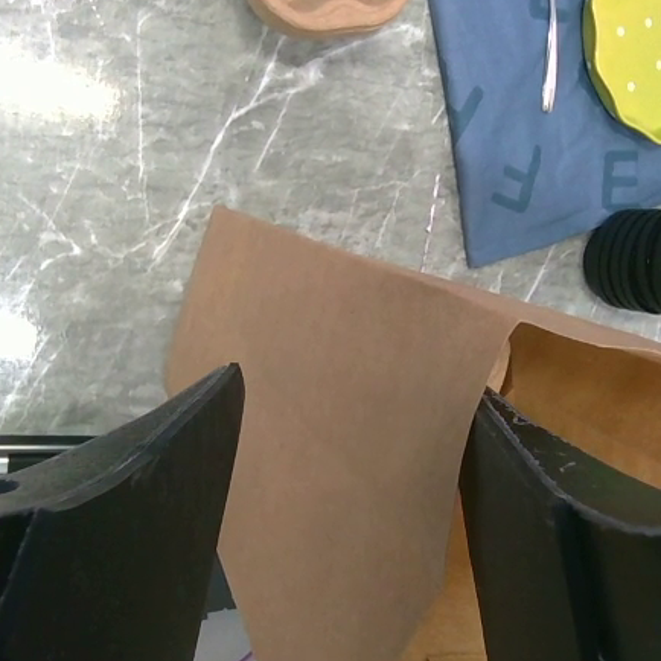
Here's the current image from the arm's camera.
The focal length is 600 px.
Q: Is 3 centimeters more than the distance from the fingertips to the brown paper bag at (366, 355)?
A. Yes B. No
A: A
